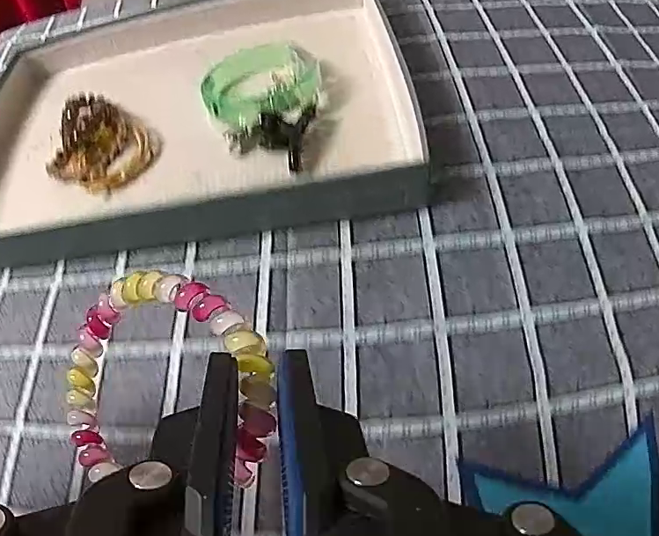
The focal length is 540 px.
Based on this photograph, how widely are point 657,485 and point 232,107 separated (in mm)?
287

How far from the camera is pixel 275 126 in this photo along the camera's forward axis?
0.932 feet

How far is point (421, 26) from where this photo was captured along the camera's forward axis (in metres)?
0.357

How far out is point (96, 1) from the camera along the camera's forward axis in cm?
62.4

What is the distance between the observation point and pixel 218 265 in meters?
0.261

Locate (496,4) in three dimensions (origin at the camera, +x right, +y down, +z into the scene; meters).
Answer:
(0.134, -0.197, 0.366)

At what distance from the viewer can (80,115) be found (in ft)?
1.030

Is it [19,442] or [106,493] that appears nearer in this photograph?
[106,493]

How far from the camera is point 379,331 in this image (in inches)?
9.08

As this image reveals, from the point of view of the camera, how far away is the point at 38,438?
0.217 metres

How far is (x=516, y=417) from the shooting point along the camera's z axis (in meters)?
0.202

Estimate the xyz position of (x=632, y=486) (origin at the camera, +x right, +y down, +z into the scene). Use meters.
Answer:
(0.122, 0.086, 0.177)

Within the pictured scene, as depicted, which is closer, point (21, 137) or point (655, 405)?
point (655, 405)

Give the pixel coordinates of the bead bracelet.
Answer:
(171, 369)

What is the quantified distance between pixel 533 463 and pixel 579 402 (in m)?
0.032

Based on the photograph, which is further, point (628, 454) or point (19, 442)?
point (19, 442)

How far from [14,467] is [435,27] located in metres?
0.375

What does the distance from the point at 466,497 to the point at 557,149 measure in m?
0.189
